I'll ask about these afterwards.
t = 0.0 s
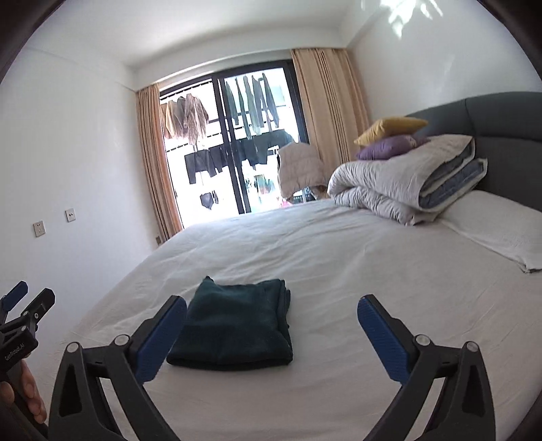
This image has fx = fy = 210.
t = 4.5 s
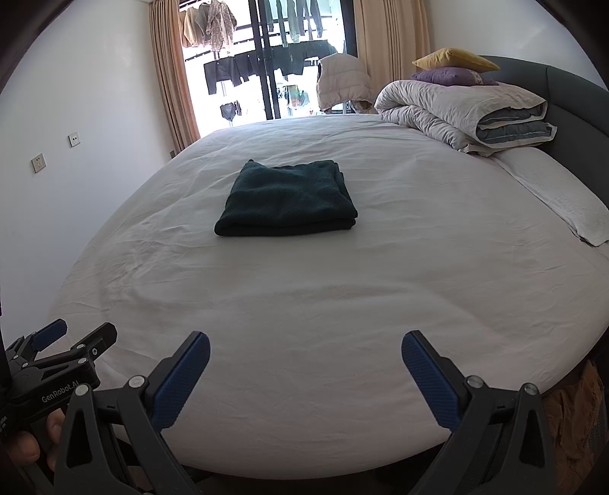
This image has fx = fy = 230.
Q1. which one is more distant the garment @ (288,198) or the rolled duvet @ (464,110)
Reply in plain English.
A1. The more distant is the rolled duvet.

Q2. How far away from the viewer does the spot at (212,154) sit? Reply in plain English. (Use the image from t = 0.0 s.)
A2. Approximately 3.252 m.

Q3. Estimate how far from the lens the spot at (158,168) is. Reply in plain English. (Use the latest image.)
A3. The camera is 1.753 m from the spot at (158,168).

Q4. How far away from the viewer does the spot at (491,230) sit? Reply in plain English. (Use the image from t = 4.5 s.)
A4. 0.356 m or so.

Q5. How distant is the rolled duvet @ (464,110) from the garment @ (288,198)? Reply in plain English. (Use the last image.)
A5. approx 0.913 m

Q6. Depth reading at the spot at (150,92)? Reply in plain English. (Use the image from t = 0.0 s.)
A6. Its depth is about 1.783 m.

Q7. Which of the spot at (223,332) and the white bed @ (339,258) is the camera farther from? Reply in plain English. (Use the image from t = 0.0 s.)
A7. The white bed @ (339,258) lies farther out.

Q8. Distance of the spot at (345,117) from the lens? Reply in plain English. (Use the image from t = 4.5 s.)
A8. The depth is 1.332 m.

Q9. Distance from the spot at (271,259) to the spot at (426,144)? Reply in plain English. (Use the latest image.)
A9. I get 0.891 m.

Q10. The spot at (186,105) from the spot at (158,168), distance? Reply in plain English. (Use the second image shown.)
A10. Around 0.728 m, point to point.

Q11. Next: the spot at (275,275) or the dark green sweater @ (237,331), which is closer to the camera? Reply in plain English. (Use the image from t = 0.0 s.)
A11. The nearer one is the dark green sweater @ (237,331).

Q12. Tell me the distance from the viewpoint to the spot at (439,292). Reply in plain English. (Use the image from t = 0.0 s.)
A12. 0.360 m, roughly.

